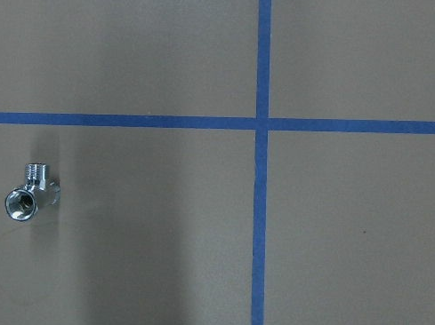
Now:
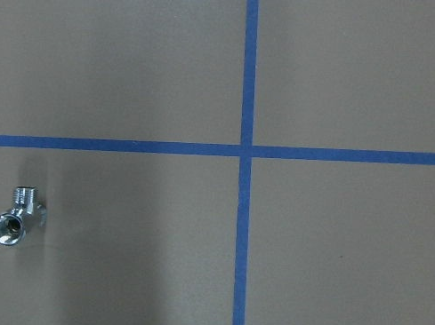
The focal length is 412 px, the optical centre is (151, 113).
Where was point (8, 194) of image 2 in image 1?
[20, 172]
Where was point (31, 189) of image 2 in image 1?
[43, 165]
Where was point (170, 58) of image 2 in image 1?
[182, 29]
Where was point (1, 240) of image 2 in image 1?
[13, 215]
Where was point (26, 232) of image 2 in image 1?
[38, 207]
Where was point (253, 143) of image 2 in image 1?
[270, 115]
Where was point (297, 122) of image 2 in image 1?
[316, 93]
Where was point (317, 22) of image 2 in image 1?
out of view
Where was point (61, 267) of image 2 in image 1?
[76, 245]
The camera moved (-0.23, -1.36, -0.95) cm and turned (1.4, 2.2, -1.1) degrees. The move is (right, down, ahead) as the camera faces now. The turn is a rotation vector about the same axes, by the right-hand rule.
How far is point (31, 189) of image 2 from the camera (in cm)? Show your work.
Same point in image 1: (43, 165)
Lens distortion: small
With the camera's turn undone = (43, 165) rotated by (-1.4, -2.2, 1.1) degrees = (24, 174)
Shift in y = 174 - 189 = -15 px
Pixels from centre = 174 - 113 = 61 px
Depth = (focal length × move down - pixels from centre × move ahead) / shift = (412 × (-1.36) - 61 × (-0.95)) / (-15) = (-560.32 - (-57.95)) / (-15) = -502.37 / (-15) = 33.5 cm
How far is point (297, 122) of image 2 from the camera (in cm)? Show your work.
Same point in image 1: (316, 93)
Lens distortion: small
With the camera's turn undone = (316, 93) rotated by (-1.4, -2.2, 1.1) degrees = (298, 106)
Shift in y = 106 - 122 = -16 px
Pixels from centre = 106 - 113 = -7 px
Depth = (focal length × move down - pixels from centre × move ahead) / shift = (412 × (-1.36) - (-7) × (-0.95)) / (-16) = (-560.32 - 6.65) / (-16) = -566.97 / (-16) = 35.4 cm
